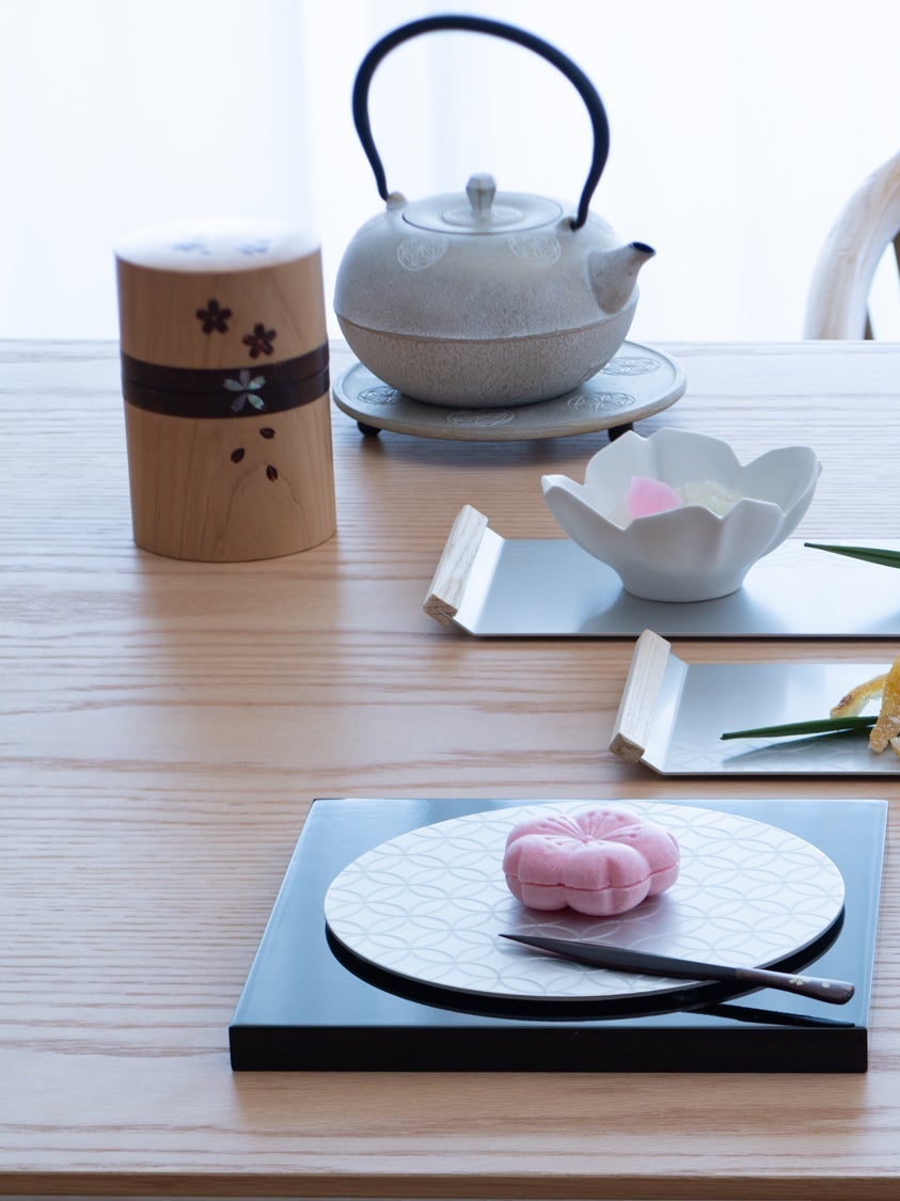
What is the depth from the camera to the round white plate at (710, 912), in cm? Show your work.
Edges: (322, 899), (844, 899)
Actual size parallel to the image plane ≈ 17.5 cm
Size in pixels = 844 - 322 = 522 px
Focal length ≈ 4500 px
Depth = focal length × actual size / size in pixels = 4500 × 17.5 / 522 = 150.9 cm
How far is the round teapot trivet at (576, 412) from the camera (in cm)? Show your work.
Edges: (339, 408), (687, 381)
Actual size parallel to the image plane ≈ 14.9 cm
Size in pixels = √((687 - 339)² + (408 - 381)²) = 349 px
Depth = focal length × actual size / size in pixels = 4500 × 14.9 / 349 = 192.1 cm
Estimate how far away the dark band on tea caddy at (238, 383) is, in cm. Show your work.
Edges: (123, 389), (329, 378)
Actual size parallel to the image plane ≈ 8.1 cm
Size in pixels = √((329 - 123)² + (389 - 378)²) = 206 px
Depth = focal length × actual size / size in pixels = 4500 × 8.1 / 206 = 176.9 cm
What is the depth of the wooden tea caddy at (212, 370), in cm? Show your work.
Edges: (218, 221), (235, 561)
Actual size parallel to the image plane ≈ 13.3 cm
Size in pixels = √((235 - 218)² + (561 - 221)²) = 340 px
Depth = focal length × actual size / size in pixels = 4500 × 13.3 / 340 = 176.0 cm
